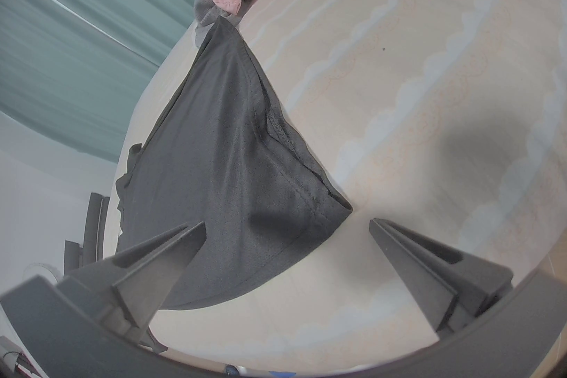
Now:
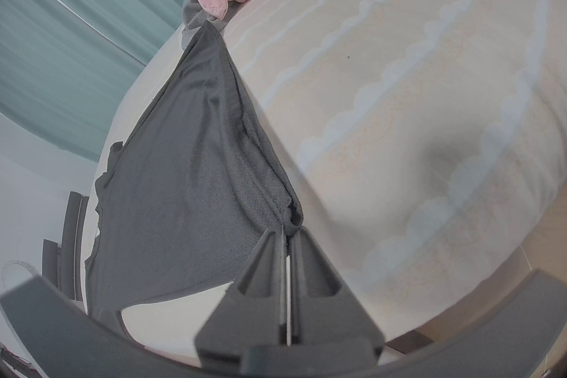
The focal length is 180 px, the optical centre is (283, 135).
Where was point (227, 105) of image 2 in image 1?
[249, 101]
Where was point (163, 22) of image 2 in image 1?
[174, 22]
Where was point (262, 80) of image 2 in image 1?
[288, 76]
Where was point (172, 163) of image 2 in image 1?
[195, 166]
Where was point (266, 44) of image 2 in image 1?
[288, 37]
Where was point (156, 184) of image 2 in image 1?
[178, 188]
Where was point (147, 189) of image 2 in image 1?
[169, 193]
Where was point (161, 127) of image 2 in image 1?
[180, 129]
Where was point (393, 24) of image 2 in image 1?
[428, 14]
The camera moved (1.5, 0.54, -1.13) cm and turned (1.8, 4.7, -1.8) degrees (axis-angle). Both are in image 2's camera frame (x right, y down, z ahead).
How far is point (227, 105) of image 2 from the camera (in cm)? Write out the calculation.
In image 1: (249, 101)
Lens distortion: small
Without the rotation = (249, 101) rotated by (-1.8, -4.7, 1.8) degrees = (235, 105)
Shift in x = 235 - 227 = 8 px, too small to triangulate
Depth ~ 18.2 cm
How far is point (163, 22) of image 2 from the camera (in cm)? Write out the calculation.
In image 1: (174, 22)
Lens distortion: too large to triangulate
Depth ~ 115.1 cm
